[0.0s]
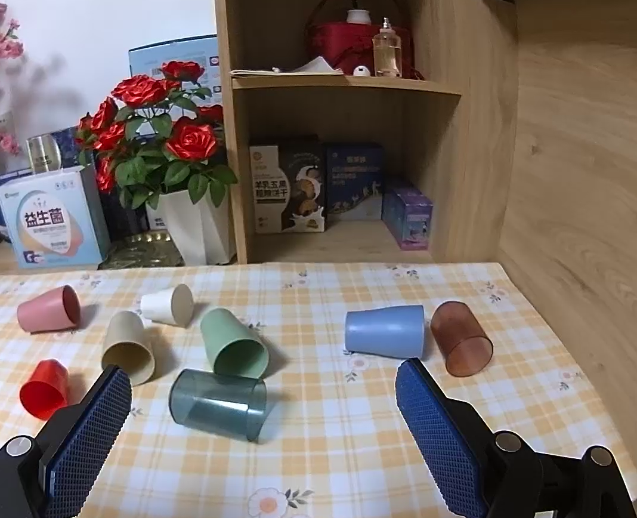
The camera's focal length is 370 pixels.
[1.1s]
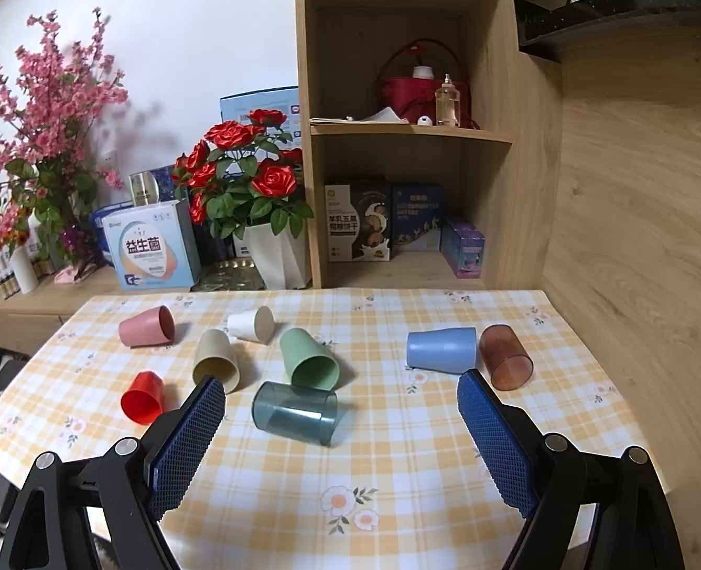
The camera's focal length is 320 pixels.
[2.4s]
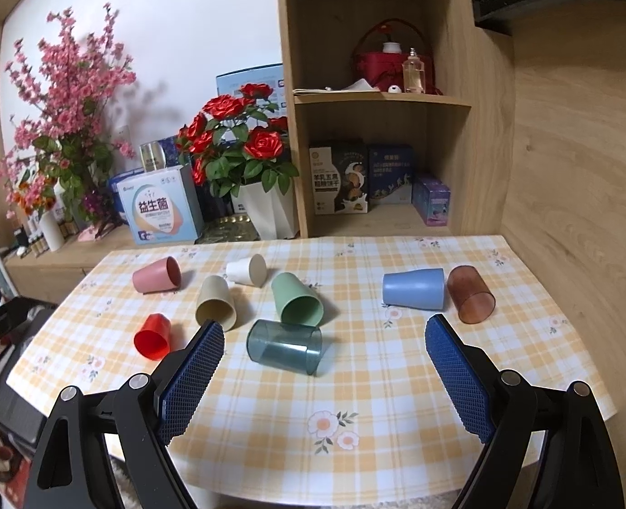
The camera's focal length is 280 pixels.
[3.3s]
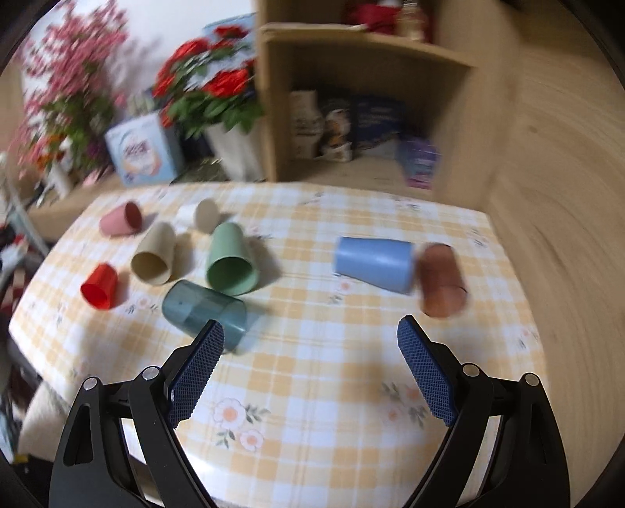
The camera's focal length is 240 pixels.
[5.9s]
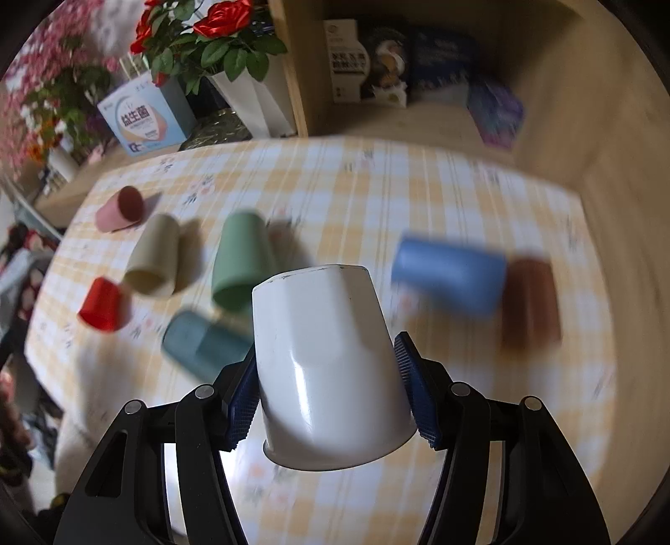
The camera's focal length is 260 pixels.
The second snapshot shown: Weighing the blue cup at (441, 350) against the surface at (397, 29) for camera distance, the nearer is the blue cup at (441, 350).
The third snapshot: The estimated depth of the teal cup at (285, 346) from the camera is 0.353 metres.
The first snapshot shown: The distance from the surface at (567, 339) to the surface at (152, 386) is 0.635 metres.
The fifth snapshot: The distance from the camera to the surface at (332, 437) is 0.069 metres.
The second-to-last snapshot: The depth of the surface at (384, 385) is 0.243 metres.
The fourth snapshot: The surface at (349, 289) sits 0.342 metres from the camera.
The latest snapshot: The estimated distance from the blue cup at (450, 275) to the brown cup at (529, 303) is 0.091 metres.
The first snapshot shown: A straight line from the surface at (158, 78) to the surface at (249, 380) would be 0.778 metres long.
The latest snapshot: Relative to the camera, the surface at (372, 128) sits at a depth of 0.452 metres.
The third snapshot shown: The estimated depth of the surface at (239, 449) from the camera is 0.277 metres.
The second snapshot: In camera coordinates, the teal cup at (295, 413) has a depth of 0.349 metres.
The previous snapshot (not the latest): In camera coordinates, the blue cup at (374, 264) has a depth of 0.311 metres.
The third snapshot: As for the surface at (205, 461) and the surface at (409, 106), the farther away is the surface at (409, 106).
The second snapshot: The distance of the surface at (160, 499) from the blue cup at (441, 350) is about 0.441 metres.
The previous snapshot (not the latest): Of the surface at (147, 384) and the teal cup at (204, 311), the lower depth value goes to the surface at (147, 384).
